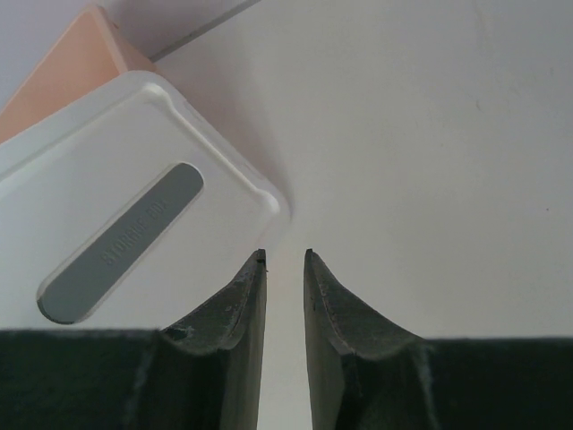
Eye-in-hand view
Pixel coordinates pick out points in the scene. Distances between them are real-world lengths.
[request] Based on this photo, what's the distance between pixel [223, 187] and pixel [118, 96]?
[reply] 11.6 cm
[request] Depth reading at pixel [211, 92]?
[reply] 51.7 cm
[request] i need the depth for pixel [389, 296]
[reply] 34.5 cm
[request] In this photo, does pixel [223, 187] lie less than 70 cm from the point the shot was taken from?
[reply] Yes
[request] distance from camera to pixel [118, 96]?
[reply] 32.5 cm
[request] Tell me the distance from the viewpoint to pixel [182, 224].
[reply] 31.8 cm
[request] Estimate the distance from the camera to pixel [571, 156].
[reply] 30.2 cm
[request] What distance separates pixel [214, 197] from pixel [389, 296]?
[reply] 18.0 cm
